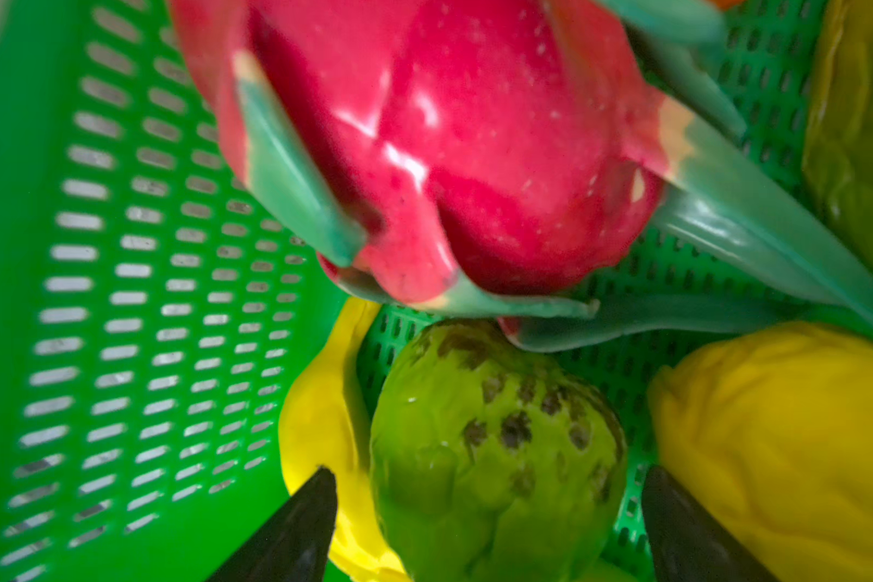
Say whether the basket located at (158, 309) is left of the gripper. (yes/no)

yes

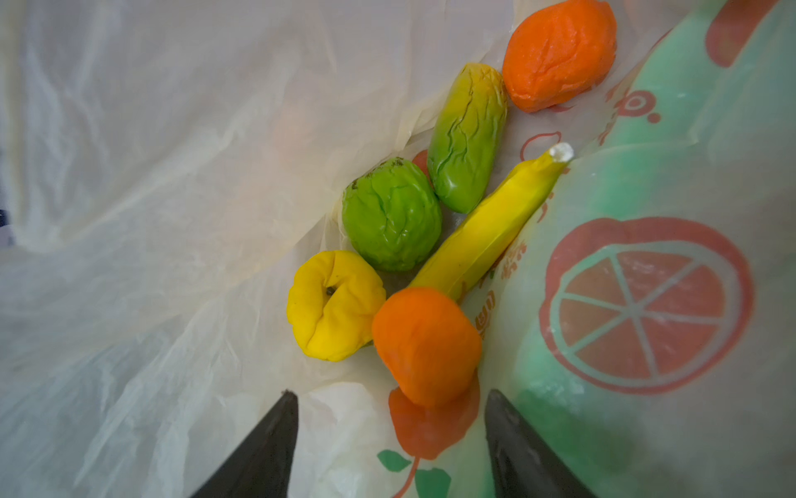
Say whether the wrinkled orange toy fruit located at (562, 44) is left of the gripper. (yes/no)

no

